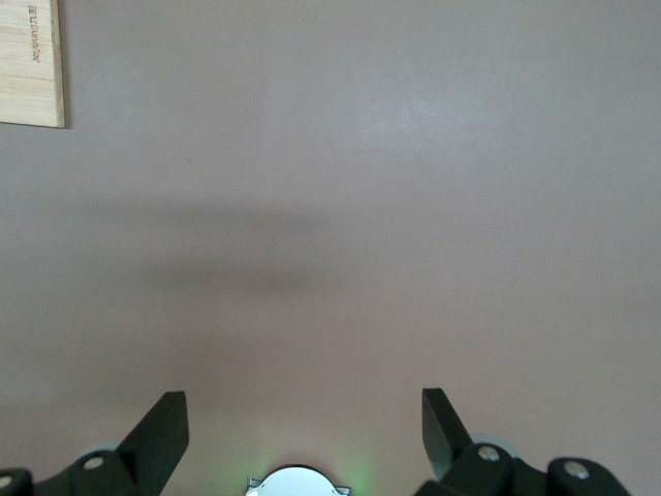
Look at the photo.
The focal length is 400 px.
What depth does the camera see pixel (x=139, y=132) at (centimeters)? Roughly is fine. ~58 cm.
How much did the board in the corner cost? I can't tell its price from the photo.
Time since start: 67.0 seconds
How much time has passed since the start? 67.0 seconds
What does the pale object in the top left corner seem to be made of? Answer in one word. Wood
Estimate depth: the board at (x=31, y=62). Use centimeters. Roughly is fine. ~55 cm.
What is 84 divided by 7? 84 divided by 7 is 12.
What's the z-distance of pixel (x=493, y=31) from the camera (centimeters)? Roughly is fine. ~54 cm.
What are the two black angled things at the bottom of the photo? They are the fingers of the gripper.
